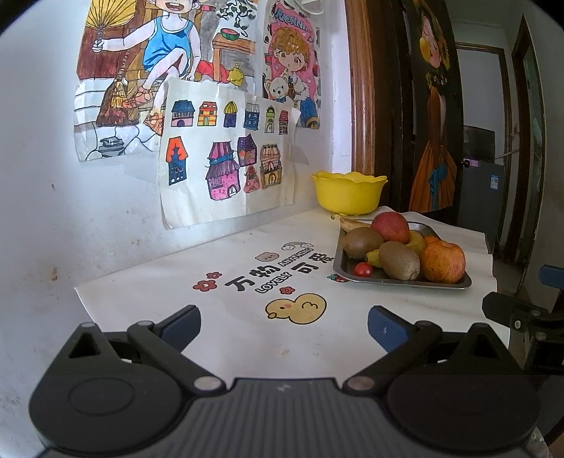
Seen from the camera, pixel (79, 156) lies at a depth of 256 millimeters.
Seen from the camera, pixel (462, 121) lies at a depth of 1192 millimeters.
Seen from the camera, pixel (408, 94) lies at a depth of 822 millimeters.
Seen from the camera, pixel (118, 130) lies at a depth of 293 millimeters.
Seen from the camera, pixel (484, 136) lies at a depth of 1609 millimeters.
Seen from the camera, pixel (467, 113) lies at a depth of 1682 millimeters.
